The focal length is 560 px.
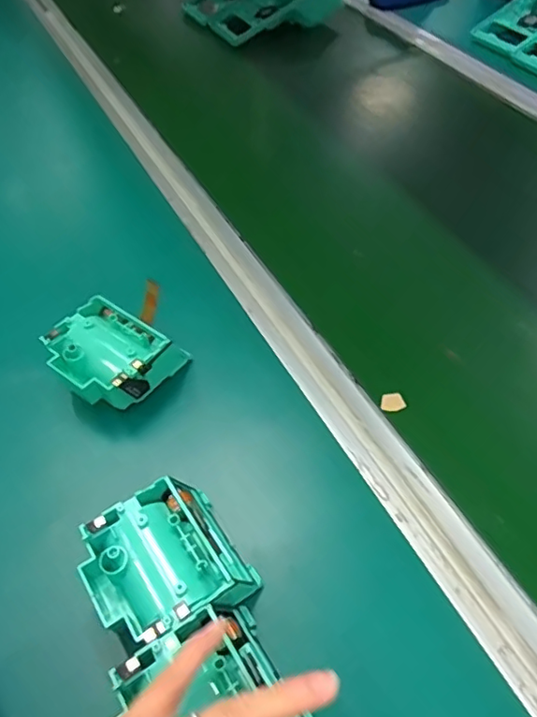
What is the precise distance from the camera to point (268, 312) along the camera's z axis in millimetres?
461

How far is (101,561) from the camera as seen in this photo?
11.79 inches

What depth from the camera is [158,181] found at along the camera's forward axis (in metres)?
0.558

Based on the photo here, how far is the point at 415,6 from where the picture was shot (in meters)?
0.880

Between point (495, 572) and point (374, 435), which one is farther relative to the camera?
point (374, 435)

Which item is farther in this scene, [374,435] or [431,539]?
[374,435]

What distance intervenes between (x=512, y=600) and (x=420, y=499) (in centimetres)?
7.3

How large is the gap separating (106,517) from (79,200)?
698 mm

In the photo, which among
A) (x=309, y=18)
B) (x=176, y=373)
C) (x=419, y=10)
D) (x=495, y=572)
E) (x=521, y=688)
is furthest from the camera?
(x=419, y=10)

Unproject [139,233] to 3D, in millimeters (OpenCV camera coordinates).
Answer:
(-219, -213, 959)

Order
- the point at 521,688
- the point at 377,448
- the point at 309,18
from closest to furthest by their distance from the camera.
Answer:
the point at 521,688
the point at 377,448
the point at 309,18

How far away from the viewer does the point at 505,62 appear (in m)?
0.752

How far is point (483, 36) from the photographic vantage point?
75.9cm

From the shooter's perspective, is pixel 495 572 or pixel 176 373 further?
pixel 176 373

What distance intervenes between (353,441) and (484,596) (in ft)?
0.389

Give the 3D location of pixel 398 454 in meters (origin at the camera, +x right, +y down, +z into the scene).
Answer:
(0.085, 0.063, 0.368)

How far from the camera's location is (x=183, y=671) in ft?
0.760

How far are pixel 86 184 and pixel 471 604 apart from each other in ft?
2.651

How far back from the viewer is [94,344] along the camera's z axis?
1.285ft

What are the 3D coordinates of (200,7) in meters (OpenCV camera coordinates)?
(-0.104, -0.538, 0.864)

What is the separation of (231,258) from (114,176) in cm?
54.9

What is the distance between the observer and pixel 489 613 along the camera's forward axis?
313 millimetres

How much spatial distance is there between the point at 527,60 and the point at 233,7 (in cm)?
42.2
